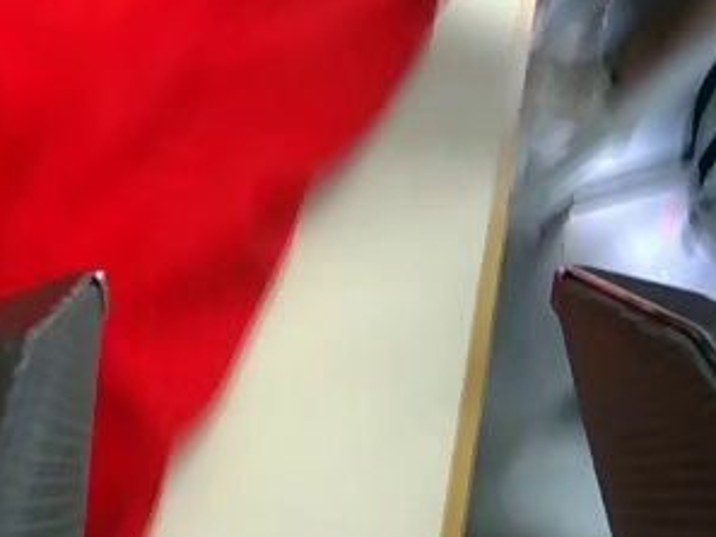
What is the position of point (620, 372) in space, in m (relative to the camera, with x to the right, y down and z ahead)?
(0.023, 0.009, 0.088)

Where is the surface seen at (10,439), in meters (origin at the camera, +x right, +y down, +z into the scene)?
(-0.024, 0.012, 0.064)

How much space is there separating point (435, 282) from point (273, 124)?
0.059 metres

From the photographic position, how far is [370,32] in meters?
0.295

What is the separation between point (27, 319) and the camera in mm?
75

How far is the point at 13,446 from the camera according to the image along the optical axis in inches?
2.53

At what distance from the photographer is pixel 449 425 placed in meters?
0.229

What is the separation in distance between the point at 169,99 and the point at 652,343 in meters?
0.174

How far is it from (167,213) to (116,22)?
0.062 m

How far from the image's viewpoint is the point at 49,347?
0.075 m

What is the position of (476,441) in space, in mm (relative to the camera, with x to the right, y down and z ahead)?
(27, 41, 233)

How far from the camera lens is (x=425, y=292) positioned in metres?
0.247

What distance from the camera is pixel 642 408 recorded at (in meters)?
0.083

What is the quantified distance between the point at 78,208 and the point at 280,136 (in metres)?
0.066

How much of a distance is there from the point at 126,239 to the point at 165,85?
5.2 cm

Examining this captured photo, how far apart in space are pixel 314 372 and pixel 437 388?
0.035 metres

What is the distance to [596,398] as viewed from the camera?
0.094 meters

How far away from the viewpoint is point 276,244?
0.740 ft
